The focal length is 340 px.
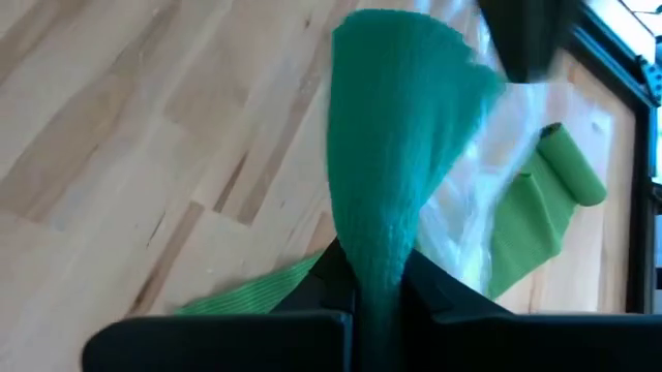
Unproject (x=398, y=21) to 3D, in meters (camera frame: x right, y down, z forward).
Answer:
(0.016, -0.042, 0.084)

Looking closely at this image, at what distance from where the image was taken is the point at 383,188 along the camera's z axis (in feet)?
0.253

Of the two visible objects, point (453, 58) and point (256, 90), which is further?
point (256, 90)

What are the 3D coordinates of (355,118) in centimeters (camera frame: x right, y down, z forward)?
(0.4, -1.7, 8.3)

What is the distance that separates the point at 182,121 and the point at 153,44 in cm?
5.6

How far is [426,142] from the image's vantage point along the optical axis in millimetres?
83

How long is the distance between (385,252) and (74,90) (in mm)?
225

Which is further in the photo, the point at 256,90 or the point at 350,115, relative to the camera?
the point at 256,90

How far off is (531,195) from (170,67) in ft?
1.139

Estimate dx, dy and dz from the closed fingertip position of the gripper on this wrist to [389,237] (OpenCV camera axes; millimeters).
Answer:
(1, -7, -34)

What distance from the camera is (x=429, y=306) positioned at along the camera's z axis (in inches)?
2.39

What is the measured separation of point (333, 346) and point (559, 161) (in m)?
0.424

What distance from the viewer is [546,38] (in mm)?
93

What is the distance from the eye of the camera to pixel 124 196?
0.203 meters

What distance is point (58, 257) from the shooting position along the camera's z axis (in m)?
0.184

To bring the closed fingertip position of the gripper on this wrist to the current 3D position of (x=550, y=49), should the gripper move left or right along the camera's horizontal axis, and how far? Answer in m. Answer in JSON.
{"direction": "right", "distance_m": 0.051}

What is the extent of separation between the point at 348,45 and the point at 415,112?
0.024 metres

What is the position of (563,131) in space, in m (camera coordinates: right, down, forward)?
(0.247, -0.060, 0.363)

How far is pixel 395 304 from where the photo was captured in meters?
0.072

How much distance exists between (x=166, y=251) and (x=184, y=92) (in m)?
0.108

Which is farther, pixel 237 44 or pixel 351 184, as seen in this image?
pixel 237 44

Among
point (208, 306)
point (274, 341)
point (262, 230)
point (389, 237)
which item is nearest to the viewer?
point (274, 341)

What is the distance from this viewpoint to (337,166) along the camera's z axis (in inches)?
3.30

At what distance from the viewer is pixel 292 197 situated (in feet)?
0.815

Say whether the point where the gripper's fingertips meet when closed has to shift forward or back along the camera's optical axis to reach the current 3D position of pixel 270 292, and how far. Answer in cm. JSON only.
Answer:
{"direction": "forward", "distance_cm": 11.8}

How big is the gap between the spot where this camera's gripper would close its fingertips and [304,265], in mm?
142

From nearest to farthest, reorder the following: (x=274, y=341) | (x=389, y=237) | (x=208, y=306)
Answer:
(x=274, y=341) < (x=389, y=237) < (x=208, y=306)
